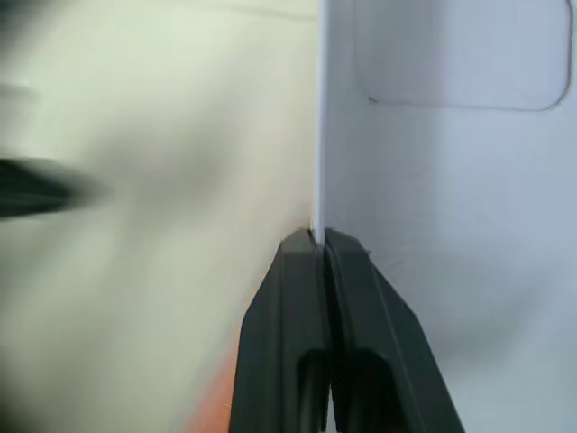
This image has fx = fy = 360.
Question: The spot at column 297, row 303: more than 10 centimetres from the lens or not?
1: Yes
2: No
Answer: 2

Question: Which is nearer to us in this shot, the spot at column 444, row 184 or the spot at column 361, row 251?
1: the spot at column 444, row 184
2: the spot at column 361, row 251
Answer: 2

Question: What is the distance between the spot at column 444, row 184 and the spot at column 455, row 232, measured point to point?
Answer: 1.7 centimetres

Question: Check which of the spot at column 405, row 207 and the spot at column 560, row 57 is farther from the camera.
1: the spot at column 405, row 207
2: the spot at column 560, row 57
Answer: 2

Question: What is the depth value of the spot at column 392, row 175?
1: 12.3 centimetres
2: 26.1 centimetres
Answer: 1

